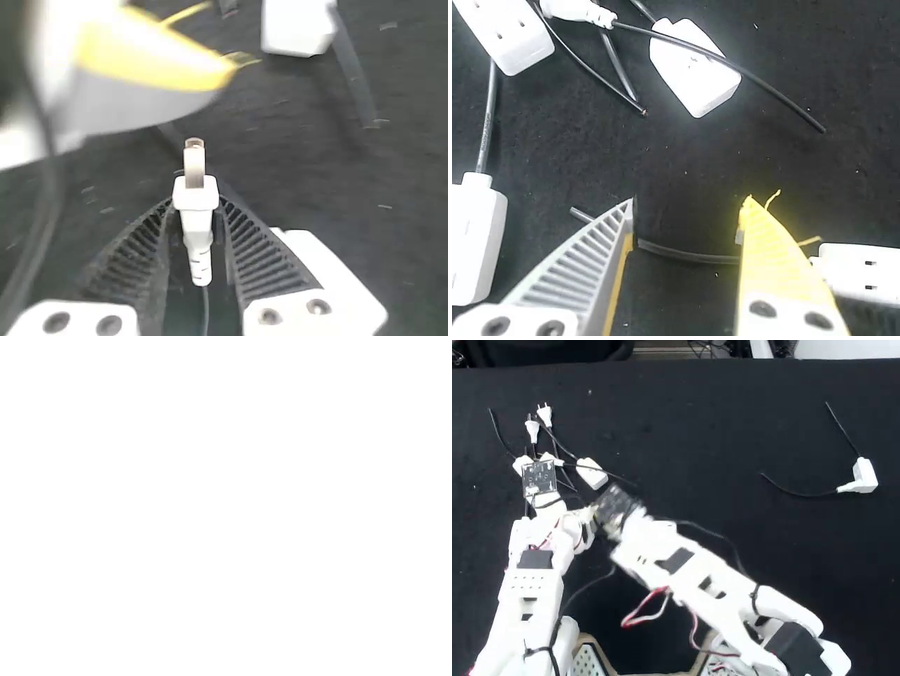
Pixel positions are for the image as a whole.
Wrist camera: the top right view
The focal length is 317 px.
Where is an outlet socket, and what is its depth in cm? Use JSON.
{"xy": [862, 269], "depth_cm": 15.9}
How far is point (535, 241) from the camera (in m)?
0.155
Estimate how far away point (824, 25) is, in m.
0.212
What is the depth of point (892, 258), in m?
0.161
